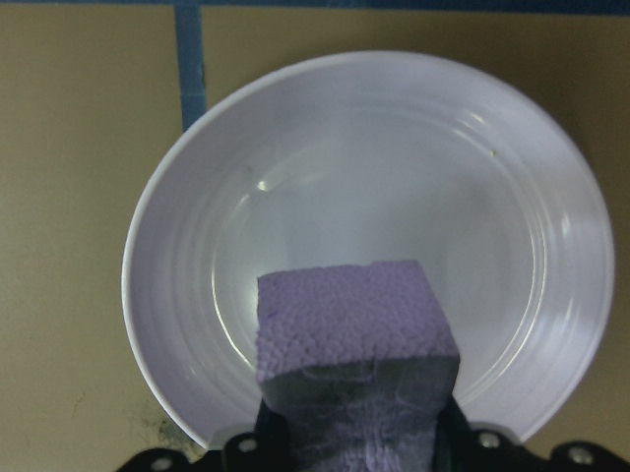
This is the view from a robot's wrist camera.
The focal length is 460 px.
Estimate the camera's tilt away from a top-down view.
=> 19 deg.
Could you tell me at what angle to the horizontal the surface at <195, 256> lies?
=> 26 deg.
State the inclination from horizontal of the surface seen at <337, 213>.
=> 1 deg.
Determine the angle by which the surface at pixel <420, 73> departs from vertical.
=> 49 deg.
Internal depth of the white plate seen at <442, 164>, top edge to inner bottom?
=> 24 millimeters.
